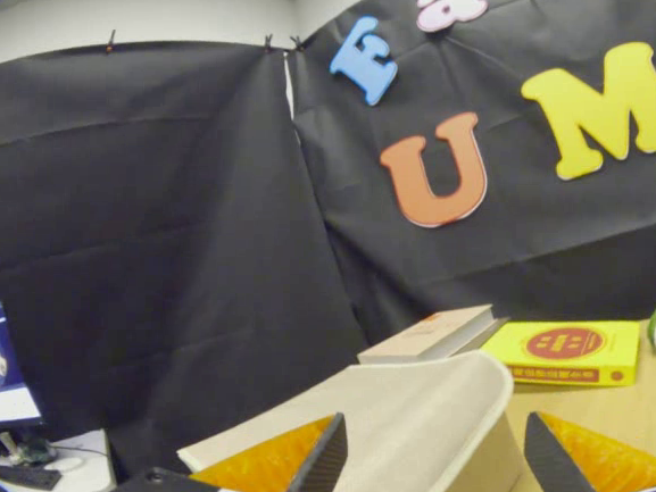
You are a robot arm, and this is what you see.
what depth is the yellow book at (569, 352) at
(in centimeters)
About 42.8 centimeters.
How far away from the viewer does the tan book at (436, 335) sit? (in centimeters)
Looks like 62.6 centimeters.
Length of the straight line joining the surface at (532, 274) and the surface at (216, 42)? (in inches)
My estimate is 61.8 inches.
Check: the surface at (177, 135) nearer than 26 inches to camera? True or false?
False
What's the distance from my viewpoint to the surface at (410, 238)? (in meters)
That's 1.080 meters.
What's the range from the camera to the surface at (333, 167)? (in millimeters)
The surface at (333, 167) sits about 1237 millimeters away.
